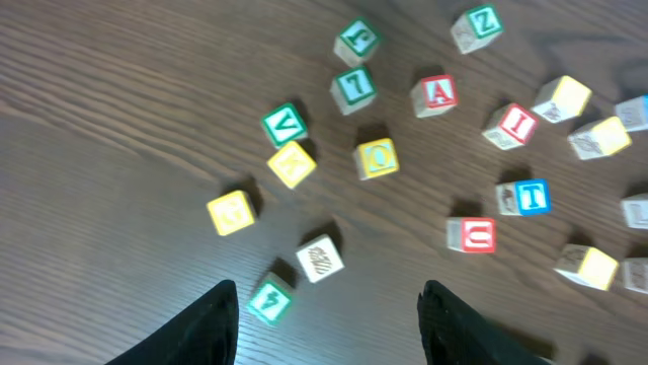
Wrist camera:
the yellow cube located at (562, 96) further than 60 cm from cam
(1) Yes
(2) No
(2) No
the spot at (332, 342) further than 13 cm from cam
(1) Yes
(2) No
(1) Yes
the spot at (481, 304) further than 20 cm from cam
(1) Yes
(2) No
(1) Yes
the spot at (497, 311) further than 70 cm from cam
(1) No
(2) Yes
(1) No
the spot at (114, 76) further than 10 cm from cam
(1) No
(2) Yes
(2) Yes
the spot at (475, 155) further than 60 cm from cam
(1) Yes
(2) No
(2) No
